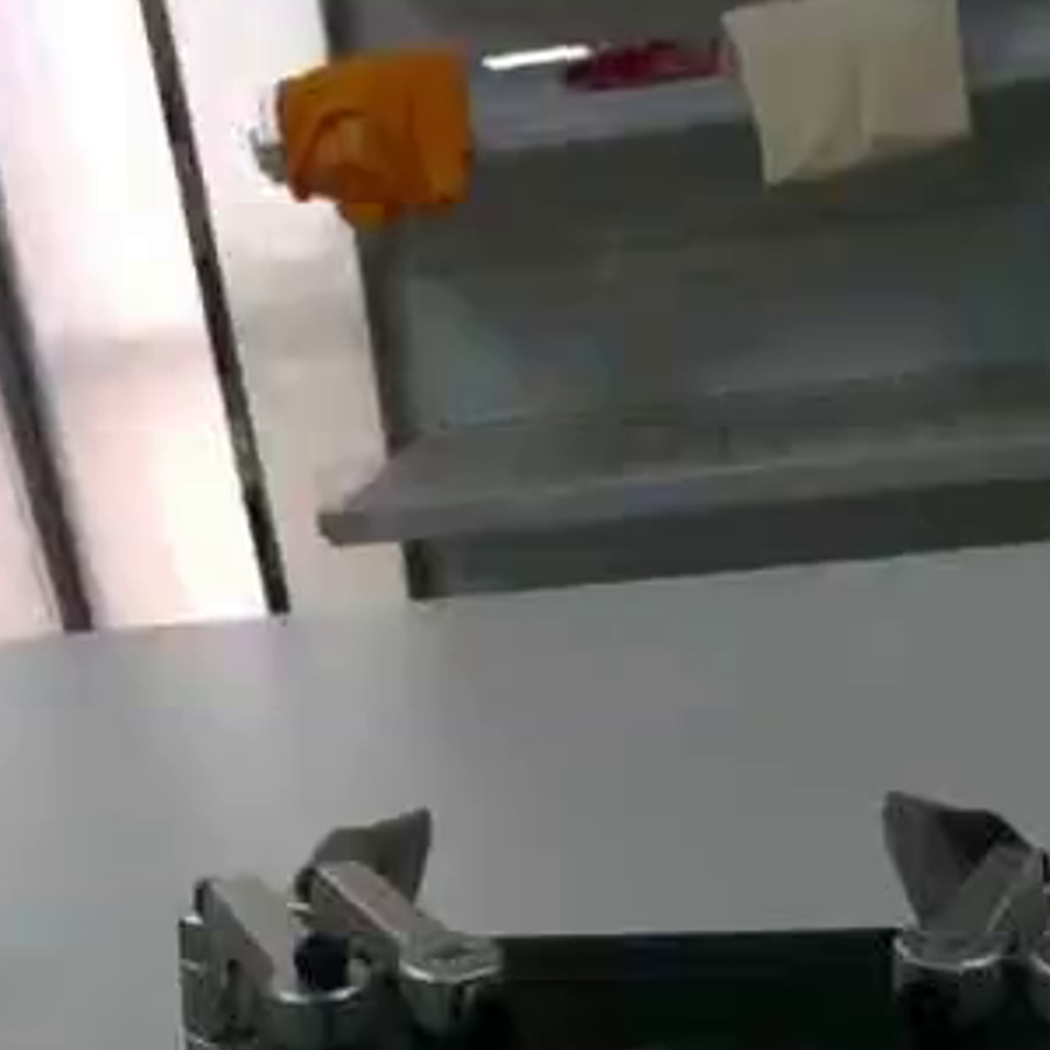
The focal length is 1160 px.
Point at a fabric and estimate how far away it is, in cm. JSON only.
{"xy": [852, 54], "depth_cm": 103.3}
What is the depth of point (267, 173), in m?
1.154
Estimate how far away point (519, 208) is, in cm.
144.4
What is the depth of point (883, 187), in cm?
139.4
